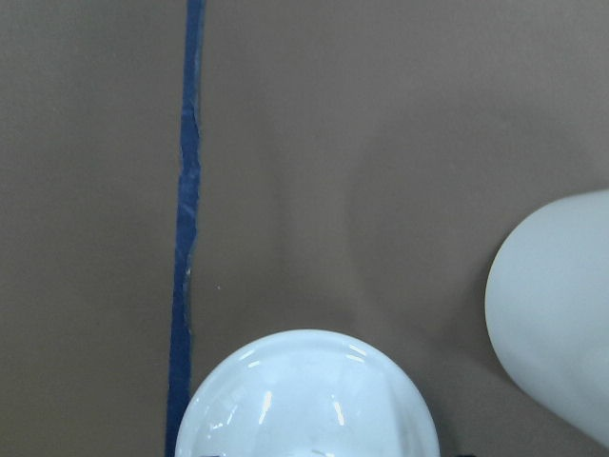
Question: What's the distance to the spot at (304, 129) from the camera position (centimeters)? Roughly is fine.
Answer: 20 cm.

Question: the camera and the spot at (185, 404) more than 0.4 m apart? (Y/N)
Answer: N.

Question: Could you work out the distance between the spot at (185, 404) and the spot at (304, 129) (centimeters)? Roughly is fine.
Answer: 13 cm.

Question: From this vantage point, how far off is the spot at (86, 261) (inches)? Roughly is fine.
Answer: 8 in.

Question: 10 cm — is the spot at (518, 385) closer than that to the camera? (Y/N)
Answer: N.

